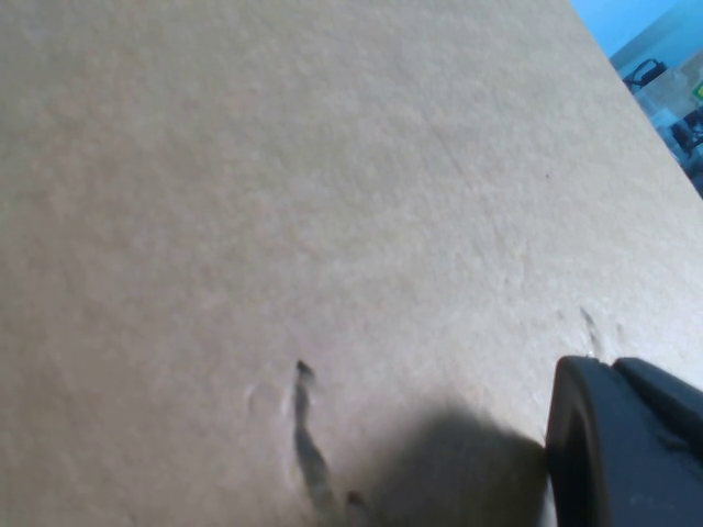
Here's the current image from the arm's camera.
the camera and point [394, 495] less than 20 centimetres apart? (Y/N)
Y
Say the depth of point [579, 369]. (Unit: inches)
4.4
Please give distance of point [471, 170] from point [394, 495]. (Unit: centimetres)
8.6
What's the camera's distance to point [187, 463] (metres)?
0.089
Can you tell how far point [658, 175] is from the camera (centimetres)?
23.8
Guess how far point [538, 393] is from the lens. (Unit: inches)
5.4
